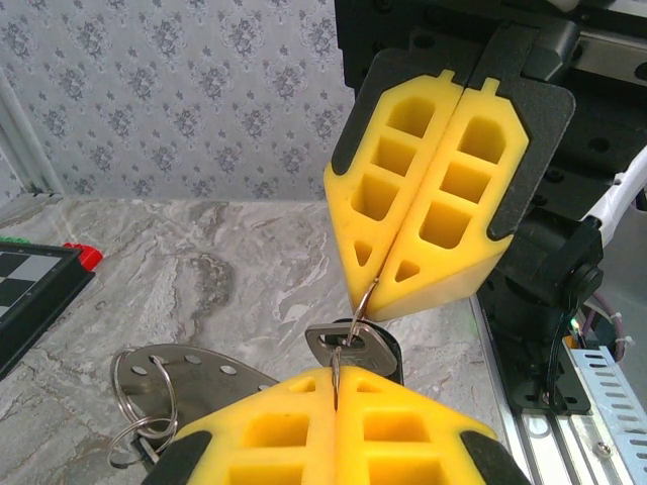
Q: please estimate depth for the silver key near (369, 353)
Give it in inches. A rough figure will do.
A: 4
